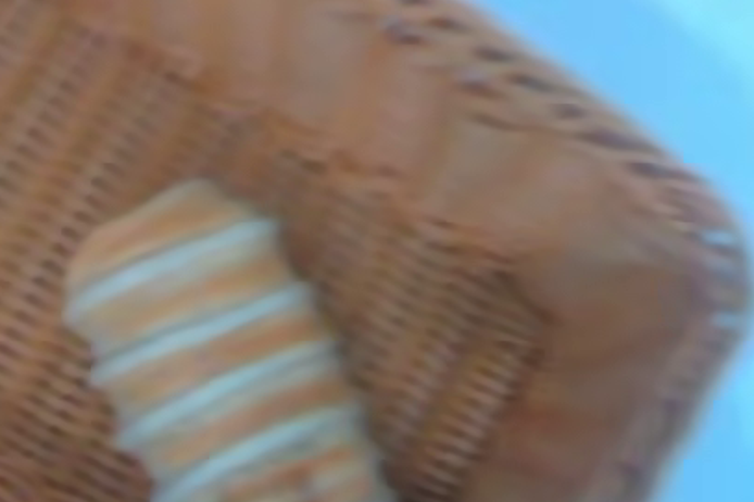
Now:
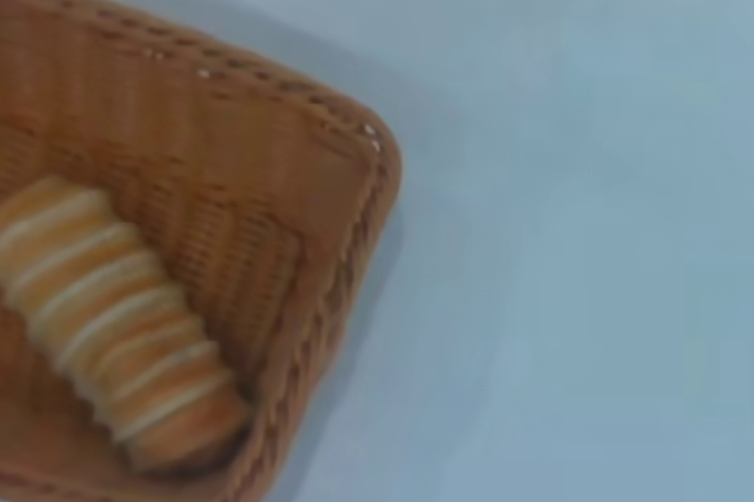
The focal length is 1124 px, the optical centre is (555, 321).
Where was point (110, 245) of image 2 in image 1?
[268, 326]
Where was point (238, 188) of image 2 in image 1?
[467, 231]
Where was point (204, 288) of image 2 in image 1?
[388, 374]
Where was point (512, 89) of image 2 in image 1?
out of view
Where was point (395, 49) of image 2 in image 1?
[738, 33]
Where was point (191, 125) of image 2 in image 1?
[422, 138]
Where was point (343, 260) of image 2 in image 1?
[637, 462]
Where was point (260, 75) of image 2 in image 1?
[560, 104]
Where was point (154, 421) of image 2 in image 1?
out of view
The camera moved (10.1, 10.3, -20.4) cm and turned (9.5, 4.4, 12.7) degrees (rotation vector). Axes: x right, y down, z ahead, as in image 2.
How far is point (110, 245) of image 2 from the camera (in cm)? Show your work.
Match in image 1: (268, 326)
Lens distortion: small
Without the rotation = (268, 326) rotated by (-9.5, -4.4, -12.7) degrees = (198, 591)
Disparity in y = 591 - 245 = 346 px
Pixels from centre = 591 - 321 = 270 px
Depth = (focal length × move down - pixels from centre × move ahead) / disparity = (1124 × 10.3 - 270 × (-20.4)) / 346 = (11577.2 - (-5508)) / 346 = 17085.2 / 346 = 49.4 cm
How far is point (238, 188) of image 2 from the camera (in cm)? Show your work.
Match in image 1: (467, 231)
Lens distortion: small
Without the rotation = (467, 231) rotated by (-9.5, -4.4, -12.7) degrees = (383, 448)
Disparity in y = 448 - 188 = 260 px
Pixels from centre = 448 - 321 = 127 px
Depth = (focal length × move down - pixels from centre × move ahead) / disparity = (1124 × 10.3 - 127 × (-20.4)) / 260 = (11577.2 - (-2590.8)) / 260 = 14168 / 260 = 54.5 cm
